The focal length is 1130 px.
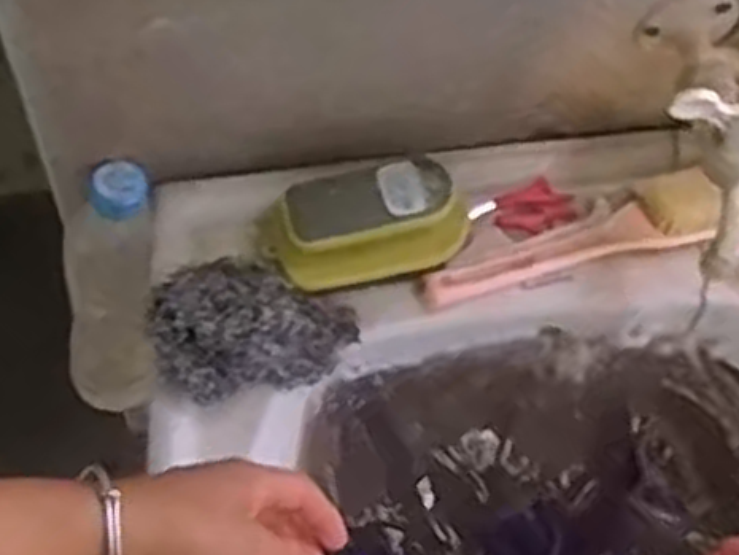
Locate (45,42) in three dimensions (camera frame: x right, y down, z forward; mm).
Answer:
(-155, -112, 536)

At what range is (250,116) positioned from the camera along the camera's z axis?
0.63 m

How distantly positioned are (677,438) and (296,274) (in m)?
0.25

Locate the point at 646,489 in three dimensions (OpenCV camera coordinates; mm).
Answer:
(159, 124, 681)

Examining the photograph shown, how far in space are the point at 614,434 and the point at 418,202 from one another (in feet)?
0.62

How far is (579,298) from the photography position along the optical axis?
678 mm

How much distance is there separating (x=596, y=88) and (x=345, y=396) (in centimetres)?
22.2

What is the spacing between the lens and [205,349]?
0.59 meters

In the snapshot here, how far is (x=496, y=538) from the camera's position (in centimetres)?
66.4

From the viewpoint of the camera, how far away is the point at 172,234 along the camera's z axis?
26.09 inches

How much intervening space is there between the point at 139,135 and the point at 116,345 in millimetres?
172

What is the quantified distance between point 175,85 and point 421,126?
156 millimetres

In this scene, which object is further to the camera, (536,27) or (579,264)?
(579,264)

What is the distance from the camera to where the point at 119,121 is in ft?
1.99

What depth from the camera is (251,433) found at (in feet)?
2.07

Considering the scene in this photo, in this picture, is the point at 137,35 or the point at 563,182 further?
the point at 563,182

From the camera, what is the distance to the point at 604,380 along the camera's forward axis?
692 millimetres

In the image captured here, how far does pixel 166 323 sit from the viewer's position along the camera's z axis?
1.950ft

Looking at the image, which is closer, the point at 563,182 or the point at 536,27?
the point at 536,27

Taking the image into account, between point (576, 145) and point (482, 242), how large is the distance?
84 millimetres

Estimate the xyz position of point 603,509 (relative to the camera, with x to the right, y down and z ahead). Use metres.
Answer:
(0.135, 0.137, 0.680)
